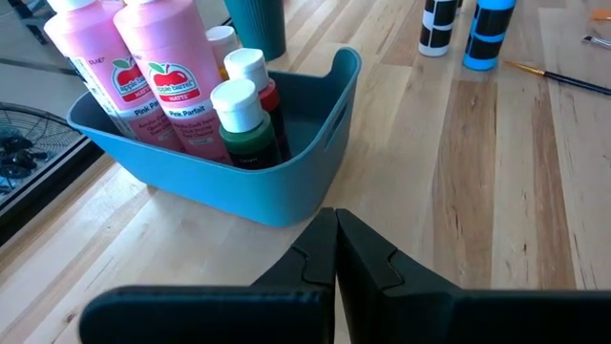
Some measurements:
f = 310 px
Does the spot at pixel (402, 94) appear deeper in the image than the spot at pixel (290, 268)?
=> yes
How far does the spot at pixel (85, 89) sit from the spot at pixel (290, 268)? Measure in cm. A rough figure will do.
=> 290 cm
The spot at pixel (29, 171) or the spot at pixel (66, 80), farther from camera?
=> the spot at pixel (66, 80)
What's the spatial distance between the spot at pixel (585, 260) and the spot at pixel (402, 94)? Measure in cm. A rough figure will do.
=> 21 cm
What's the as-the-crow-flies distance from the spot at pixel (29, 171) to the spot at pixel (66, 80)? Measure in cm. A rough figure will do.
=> 166 cm
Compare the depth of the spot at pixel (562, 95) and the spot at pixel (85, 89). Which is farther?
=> the spot at pixel (85, 89)
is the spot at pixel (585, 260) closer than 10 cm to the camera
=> no
